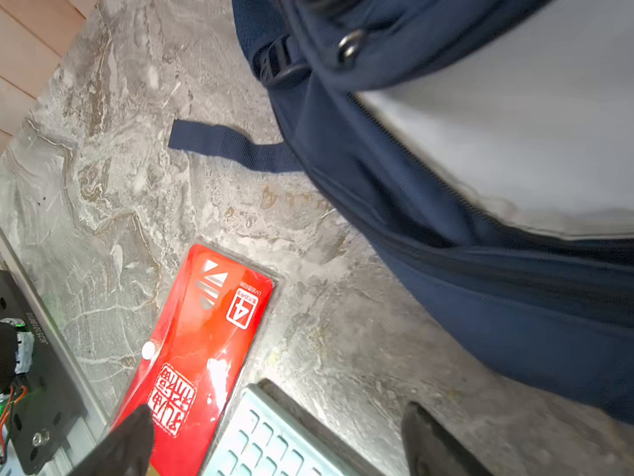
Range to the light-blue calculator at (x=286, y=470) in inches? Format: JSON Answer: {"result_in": 6.3}
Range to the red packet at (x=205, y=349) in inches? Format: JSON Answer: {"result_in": 8.0}
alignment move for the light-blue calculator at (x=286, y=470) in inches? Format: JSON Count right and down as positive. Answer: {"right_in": 0.3, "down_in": 3.4}
